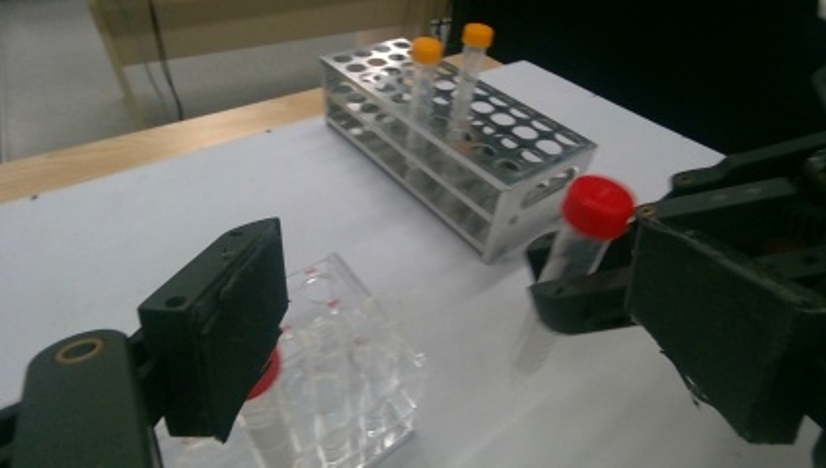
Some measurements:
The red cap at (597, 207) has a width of 2 cm.
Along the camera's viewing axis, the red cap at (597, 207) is 13 cm out.
